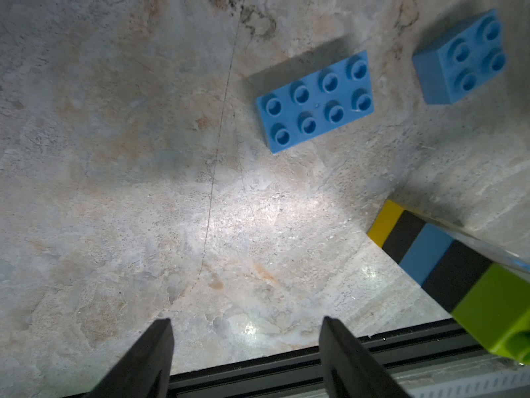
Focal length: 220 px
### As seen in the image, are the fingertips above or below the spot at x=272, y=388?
In the image, the fingertips are above the spot at x=272, y=388.

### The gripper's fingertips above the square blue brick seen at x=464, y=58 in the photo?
No.

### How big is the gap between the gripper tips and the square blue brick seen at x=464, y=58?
Something like 17.4 cm.

